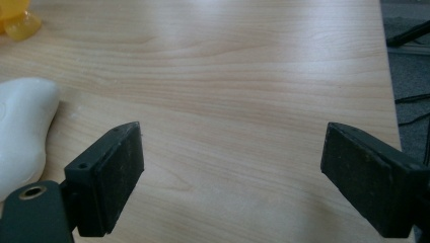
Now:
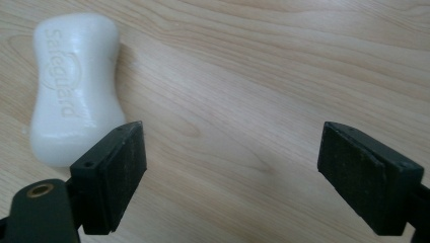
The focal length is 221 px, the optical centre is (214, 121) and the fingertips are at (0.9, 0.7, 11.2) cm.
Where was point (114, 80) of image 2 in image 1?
[46, 126]
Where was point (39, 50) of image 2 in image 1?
out of view
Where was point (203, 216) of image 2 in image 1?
out of view
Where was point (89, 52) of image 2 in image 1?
[20, 101]
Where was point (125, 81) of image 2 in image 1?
[61, 129]
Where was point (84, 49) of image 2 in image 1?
[16, 99]
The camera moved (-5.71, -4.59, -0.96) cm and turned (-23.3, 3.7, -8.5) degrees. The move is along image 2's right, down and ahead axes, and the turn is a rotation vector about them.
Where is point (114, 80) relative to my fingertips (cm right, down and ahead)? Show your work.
Same point in image 1: (46, 126)
Lens distortion: small
With the camera's turn undone = (46, 126) rotated by (23.3, -3.7, 8.5) degrees = (11, -2)
Disparity in x = 11 - 114 = -103 px
Pixels from centre = 11 - 214 = -203 px
Depth = (focal length * move right - pixels from centre * move ahead) / disparity = (221 * (-5.71) - (-203) * (-0.96)) / (-103) = (-1261.91 - 194.88) / (-103) = -1456.79 / (-103) = 14.1 cm
Right of the camera = (x - centre x) * depth / focal length = (114 - 214) * 14.1 / 221 = -6.4 cm
Down from the camera = (y - centre y) * depth / focal length = (80 - 121) * 14.1 / 221 = -2.6 cm
From the fingertips = (right, down, depth) - fingertips = (-6.4, -2.6, 14.1) - (0.9, 0.7, 11.2) = (-7.3, -3.3, 2.9) cm
If I closed now, would that point be between the fingertips? no
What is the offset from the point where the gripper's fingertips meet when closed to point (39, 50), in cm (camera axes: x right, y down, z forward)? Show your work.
Same point in image 1: out of view, so can't triangulate
Depth: about 12.3 cm
Right of the camera: about -9.9 cm
Down from the camera: about -4.0 cm
From the fingertips = (right, down, depth) - fingertips = (-9.9, -4.0, 12.3) - (0.9, 0.7, 11.2) = (-10.8, -4.7, 1.1) cm
If I closed now, would that point be between the fingertips? no
